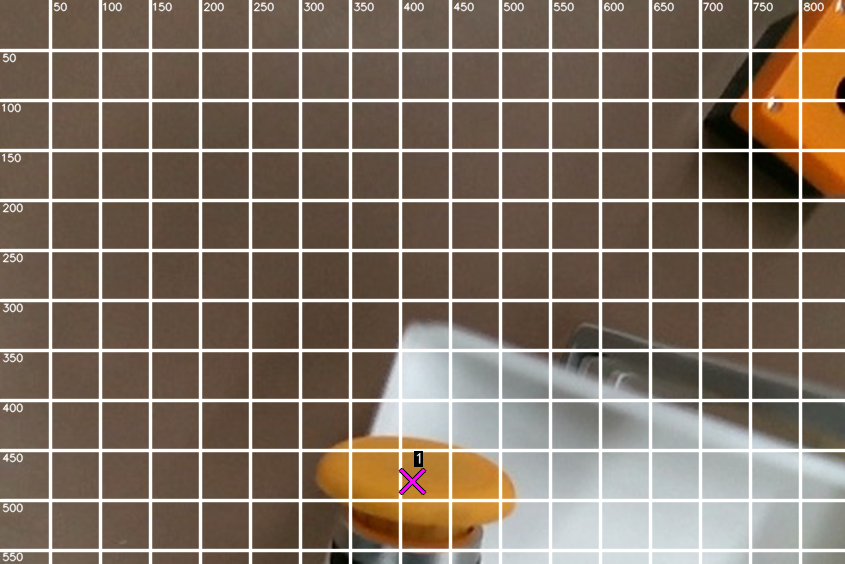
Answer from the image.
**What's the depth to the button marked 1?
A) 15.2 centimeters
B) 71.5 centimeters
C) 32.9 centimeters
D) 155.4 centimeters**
A

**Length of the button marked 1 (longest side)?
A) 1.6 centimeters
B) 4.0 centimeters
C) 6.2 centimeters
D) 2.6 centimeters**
B

